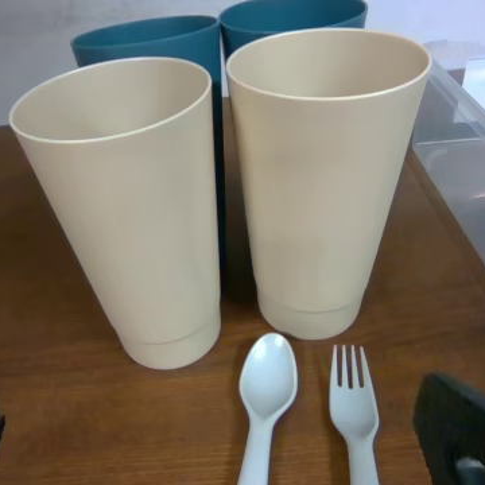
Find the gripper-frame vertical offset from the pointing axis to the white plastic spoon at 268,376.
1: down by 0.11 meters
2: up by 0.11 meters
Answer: 1
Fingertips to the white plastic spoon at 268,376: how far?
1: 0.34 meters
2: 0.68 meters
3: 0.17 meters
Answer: 3
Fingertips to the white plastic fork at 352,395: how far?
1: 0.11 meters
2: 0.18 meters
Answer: 2
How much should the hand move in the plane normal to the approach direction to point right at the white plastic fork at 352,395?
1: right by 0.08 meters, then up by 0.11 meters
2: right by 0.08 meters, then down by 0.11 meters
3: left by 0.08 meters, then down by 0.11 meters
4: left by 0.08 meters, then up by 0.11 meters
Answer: 2
